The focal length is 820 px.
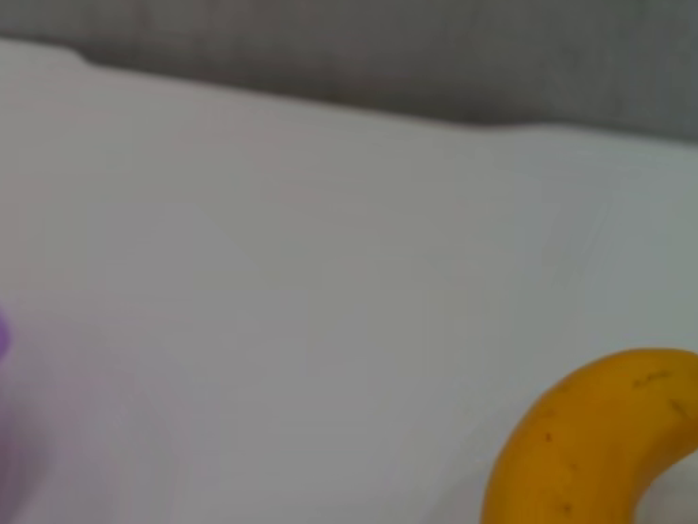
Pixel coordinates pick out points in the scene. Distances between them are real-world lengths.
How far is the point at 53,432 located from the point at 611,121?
1.248 feet

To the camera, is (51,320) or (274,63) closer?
(51,320)

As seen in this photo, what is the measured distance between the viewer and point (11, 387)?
328mm

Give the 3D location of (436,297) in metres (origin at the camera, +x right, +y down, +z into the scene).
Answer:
(0.040, 0.016, 0.372)

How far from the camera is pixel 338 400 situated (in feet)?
1.042

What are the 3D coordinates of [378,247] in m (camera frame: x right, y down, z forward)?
(0.015, -0.007, 0.409)

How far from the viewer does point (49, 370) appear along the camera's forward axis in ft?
1.104

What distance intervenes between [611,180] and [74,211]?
0.967 ft

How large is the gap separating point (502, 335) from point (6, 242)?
0.819 feet

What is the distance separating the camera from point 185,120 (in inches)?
21.41

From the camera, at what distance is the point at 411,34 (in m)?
0.549

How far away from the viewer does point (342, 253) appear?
405 millimetres

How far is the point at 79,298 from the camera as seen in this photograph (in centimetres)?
37.9

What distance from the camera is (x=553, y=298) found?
36.9 cm

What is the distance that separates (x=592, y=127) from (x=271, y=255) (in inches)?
9.54

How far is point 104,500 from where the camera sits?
27.8 cm

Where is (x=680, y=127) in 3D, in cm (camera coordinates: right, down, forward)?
(20.4, -8.3, 50.4)

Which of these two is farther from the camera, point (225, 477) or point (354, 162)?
point (354, 162)

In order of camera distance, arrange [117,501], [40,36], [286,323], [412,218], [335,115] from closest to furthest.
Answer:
1. [117,501]
2. [286,323]
3. [412,218]
4. [335,115]
5. [40,36]

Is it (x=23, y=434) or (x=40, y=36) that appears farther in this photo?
(x=40, y=36)

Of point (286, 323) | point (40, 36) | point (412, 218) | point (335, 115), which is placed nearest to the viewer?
point (286, 323)

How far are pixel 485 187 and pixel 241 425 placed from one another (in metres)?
0.215

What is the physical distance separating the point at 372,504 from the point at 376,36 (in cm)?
37.0
